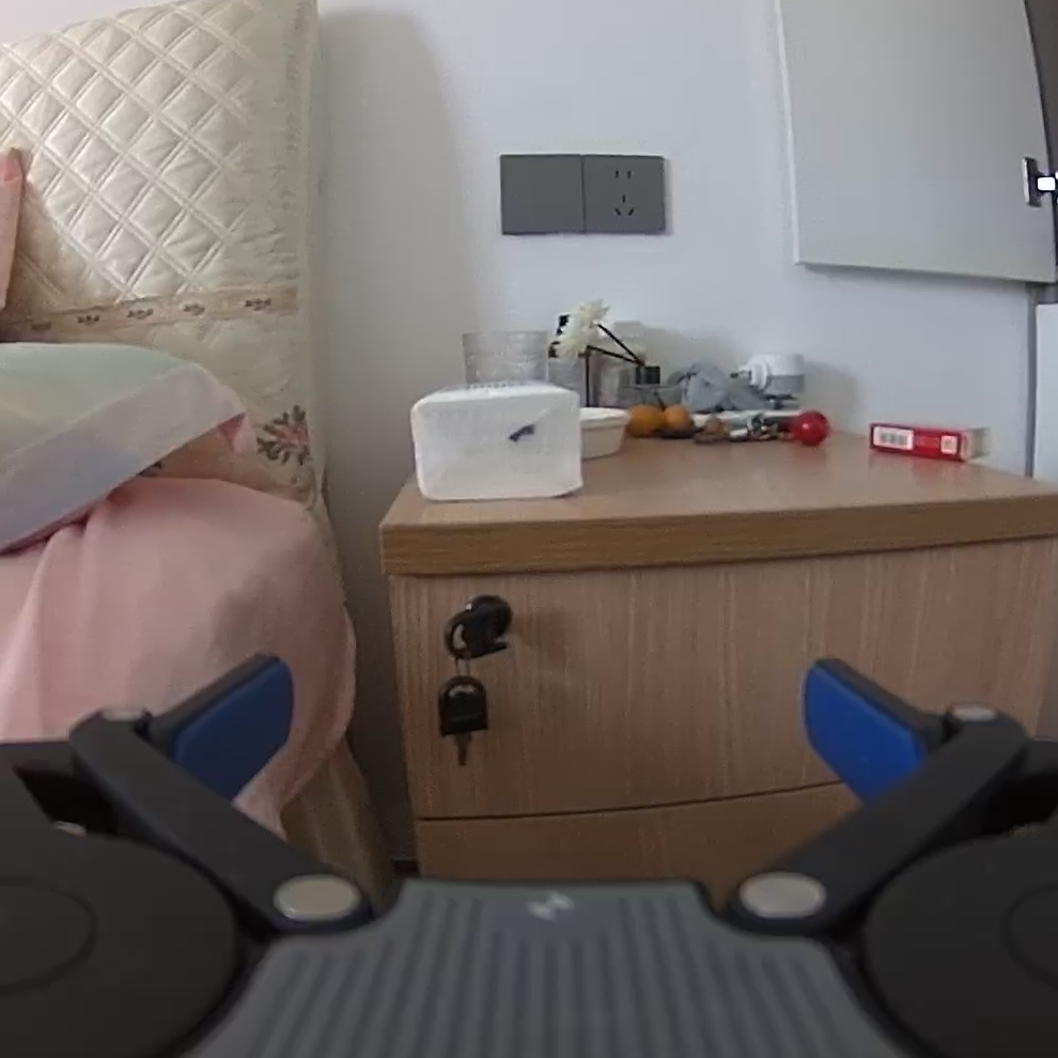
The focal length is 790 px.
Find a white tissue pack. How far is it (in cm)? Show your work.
Location: (496, 441)
Edges: (414, 447), (581, 438)
Size in pixels = √((581 - 414)² + (447 - 438)²) = 167 px
True size ≈ 8.9 cm
Distance = focal length · true size / size in pixels = 790 · 8.9 / 167 = 42.1 cm
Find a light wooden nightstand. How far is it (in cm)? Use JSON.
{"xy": [725, 687], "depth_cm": 40.2}
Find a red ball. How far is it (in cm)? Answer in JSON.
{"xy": [811, 428], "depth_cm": 62.0}
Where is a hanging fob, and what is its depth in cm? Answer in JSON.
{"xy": [464, 706], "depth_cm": 36.6}
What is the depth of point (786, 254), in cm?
80.7
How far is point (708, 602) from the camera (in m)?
0.393
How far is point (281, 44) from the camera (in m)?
0.646
